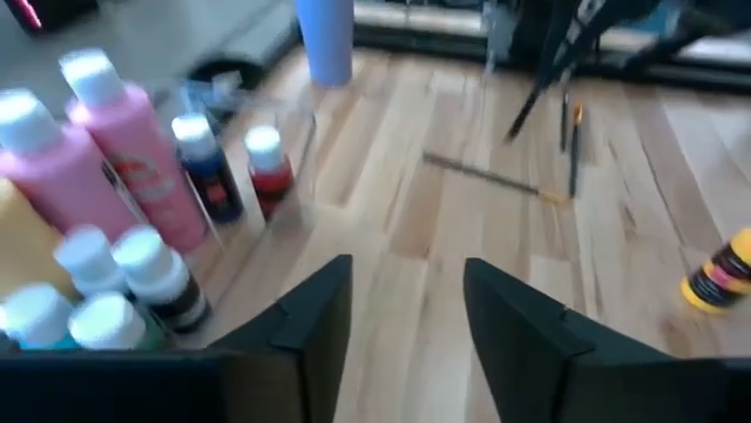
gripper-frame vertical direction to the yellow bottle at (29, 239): down
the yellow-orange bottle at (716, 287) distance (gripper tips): 30.6 cm
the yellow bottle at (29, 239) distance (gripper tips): 22.4 cm
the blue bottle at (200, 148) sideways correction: left: 15.1 cm
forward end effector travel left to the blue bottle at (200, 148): 20.1 cm
